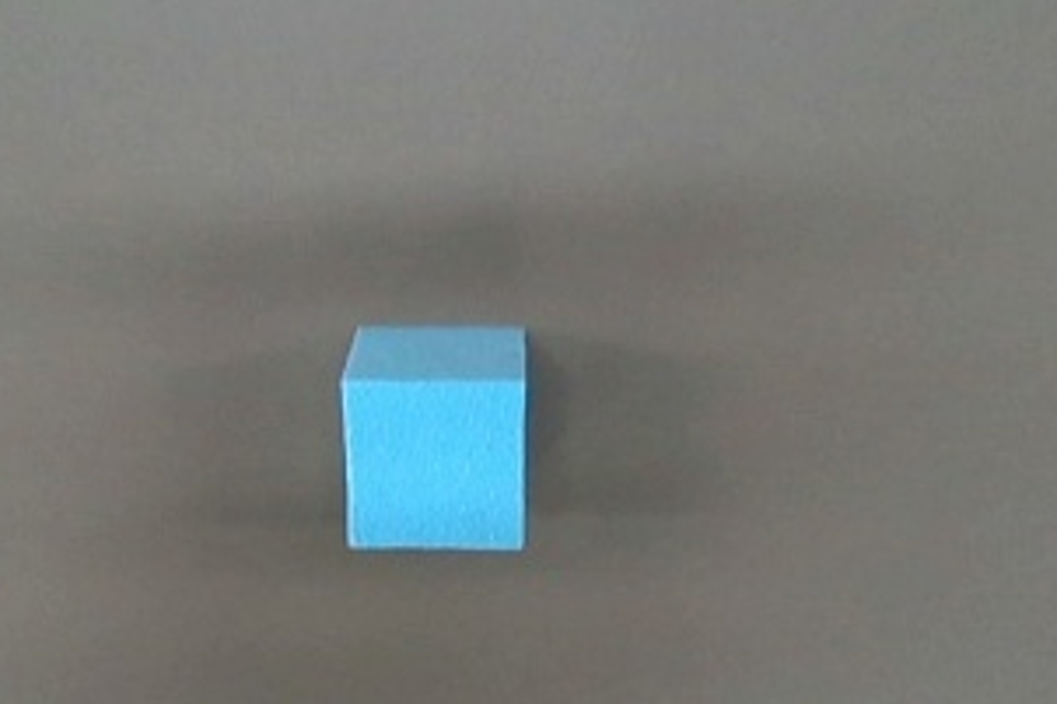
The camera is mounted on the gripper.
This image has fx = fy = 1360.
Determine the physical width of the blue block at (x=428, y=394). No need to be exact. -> The blue block at (x=428, y=394): about 2 inches.
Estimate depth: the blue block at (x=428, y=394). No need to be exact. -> I'd say 17 inches.
